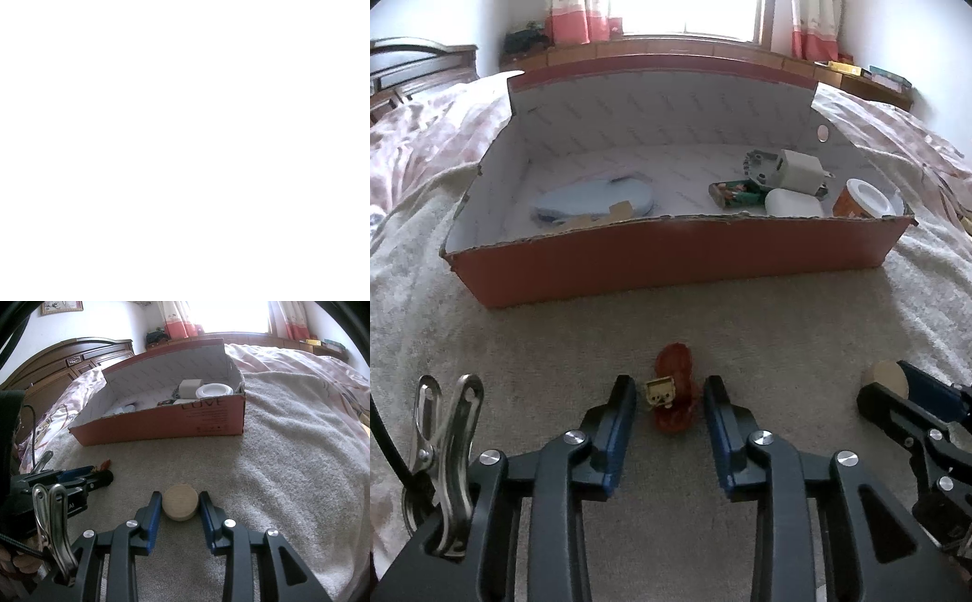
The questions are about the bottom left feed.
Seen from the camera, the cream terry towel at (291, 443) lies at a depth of 5.3 inches.
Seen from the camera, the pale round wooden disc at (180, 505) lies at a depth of 4.3 inches.
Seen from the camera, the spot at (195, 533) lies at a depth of 3.9 inches.
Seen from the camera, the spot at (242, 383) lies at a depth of 5.3 inches.
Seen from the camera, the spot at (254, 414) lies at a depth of 7.0 inches.
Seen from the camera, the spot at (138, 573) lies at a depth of 3.3 inches.
